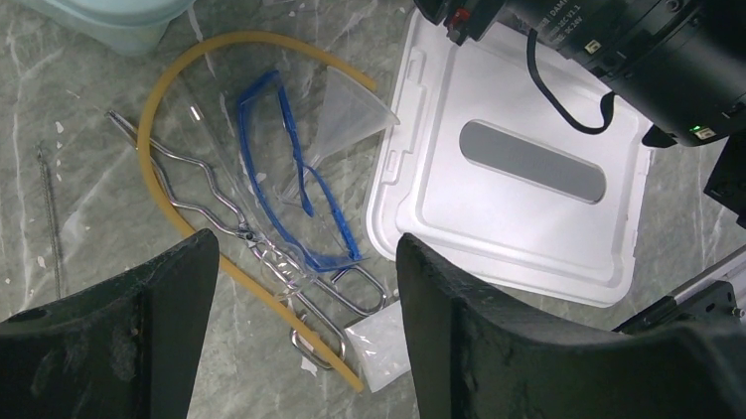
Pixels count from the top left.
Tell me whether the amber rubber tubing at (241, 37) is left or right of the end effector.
It's left for the amber rubber tubing at (241, 37).
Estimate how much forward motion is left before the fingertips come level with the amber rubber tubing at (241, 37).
Close to 185 millimetres.
